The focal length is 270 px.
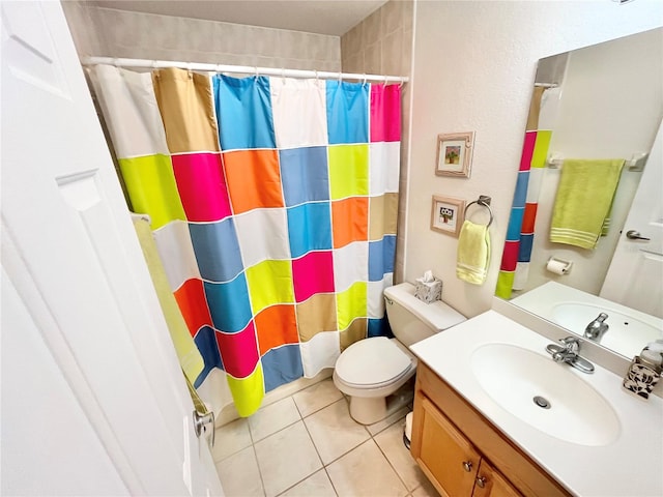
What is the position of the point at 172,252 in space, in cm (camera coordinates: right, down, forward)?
(-70, 2, 120)

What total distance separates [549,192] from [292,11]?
1563mm

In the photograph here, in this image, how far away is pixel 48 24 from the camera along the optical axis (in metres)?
0.37

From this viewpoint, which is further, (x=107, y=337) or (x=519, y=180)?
(x=519, y=180)

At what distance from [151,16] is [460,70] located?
159 cm

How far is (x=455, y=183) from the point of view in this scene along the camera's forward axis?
1331mm

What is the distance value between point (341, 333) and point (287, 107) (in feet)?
4.36

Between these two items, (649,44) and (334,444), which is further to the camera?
(334,444)

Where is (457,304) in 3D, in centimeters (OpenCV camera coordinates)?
(67, 30, 146)

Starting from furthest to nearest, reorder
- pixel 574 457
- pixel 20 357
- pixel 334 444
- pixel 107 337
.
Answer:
pixel 334 444 → pixel 574 457 → pixel 107 337 → pixel 20 357

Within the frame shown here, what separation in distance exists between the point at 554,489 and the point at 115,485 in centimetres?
95

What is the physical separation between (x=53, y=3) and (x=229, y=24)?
1547mm

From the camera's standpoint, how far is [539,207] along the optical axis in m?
1.05

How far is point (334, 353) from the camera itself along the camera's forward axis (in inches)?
69.8

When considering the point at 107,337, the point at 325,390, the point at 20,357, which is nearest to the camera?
the point at 20,357

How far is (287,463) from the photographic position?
4.75ft

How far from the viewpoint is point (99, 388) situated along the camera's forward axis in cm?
33

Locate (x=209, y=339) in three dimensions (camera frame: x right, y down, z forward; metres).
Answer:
(-0.64, 0.48, 1.43)

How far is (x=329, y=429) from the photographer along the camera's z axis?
5.24 ft

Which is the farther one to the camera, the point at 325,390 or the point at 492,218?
the point at 325,390

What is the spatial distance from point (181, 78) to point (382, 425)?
1.97m

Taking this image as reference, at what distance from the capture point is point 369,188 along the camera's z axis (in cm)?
155

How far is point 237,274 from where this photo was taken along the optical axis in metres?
1.31
